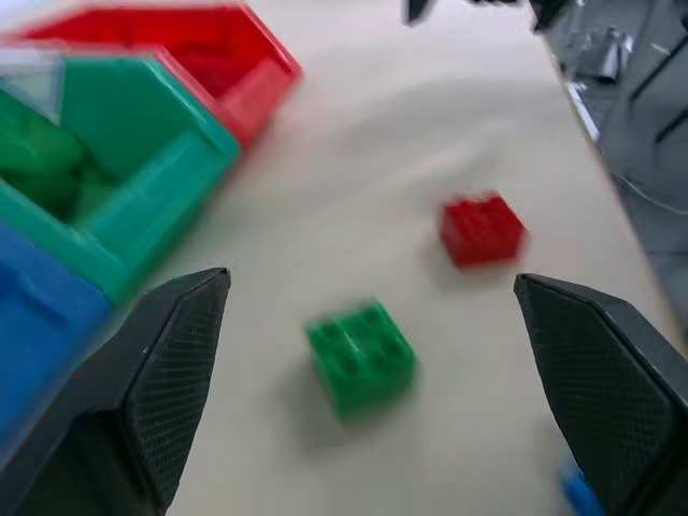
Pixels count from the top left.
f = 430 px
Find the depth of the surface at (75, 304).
about 15.0 cm
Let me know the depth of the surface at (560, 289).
about 8.5 cm
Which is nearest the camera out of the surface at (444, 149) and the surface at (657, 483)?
the surface at (657, 483)
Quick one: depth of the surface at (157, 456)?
about 6.3 cm
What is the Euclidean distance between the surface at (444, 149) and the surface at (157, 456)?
about 26.2 cm
